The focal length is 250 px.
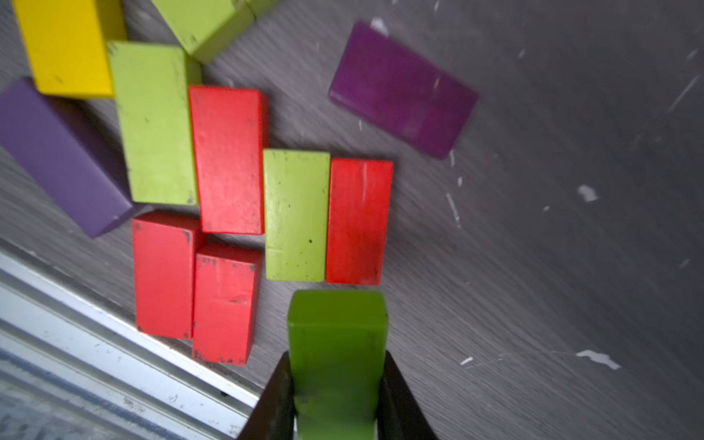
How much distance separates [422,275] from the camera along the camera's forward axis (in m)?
0.139

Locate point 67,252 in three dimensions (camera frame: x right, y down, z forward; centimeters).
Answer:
(-14.8, 1.6, 13.3)

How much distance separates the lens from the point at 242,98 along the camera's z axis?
100 millimetres

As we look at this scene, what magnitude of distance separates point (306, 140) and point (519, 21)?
10.4cm

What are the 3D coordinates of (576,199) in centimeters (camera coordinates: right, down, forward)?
(12.3, -1.1, 12.7)

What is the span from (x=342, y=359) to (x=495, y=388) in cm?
14.8

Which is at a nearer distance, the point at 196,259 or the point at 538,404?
the point at 196,259

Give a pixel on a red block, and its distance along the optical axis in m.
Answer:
(358,221), 0.117 m

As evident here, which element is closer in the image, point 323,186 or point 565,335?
point 323,186

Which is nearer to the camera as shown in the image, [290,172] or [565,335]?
[290,172]

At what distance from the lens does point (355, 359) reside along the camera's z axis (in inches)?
2.97

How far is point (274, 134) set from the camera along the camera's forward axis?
11.8 cm

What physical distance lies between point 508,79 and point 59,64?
0.185 metres

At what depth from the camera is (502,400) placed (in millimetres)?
166

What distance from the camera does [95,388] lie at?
16.0 cm

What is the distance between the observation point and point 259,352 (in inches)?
6.03

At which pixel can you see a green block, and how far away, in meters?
(337, 327), 0.072 meters

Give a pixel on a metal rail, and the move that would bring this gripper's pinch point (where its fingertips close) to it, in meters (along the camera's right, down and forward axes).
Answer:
[95, 334], offset (-0.149, 0.014, 0.054)

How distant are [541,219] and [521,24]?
0.284ft

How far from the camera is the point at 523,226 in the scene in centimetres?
13.1
